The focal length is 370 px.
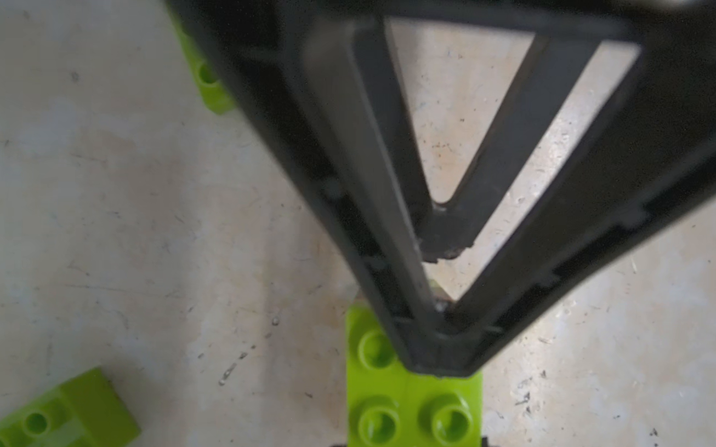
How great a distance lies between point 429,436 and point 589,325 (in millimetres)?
107

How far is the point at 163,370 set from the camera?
5.95 inches

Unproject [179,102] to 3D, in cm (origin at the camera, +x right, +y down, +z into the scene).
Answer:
(-6.5, -4.2, 15.0)

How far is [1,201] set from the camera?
0.505 ft

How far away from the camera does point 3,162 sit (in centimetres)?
15.4

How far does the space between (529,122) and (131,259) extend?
0.147 meters

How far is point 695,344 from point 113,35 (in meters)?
0.260

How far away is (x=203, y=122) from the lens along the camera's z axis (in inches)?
5.90

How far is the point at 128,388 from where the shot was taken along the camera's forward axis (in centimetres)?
15.2

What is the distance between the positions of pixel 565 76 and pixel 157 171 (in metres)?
0.141

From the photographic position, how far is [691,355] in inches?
5.51

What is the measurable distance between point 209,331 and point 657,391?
0.622ft

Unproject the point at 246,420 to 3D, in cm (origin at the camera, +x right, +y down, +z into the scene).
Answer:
(-4.3, 7.4, 14.9)

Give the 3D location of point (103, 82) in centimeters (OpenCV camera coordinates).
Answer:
(-9.1, -4.7, 15.2)

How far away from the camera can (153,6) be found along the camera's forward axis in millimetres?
150

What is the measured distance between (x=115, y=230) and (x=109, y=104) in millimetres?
44

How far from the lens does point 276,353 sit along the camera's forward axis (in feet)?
0.487

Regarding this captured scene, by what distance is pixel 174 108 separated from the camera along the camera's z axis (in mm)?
150
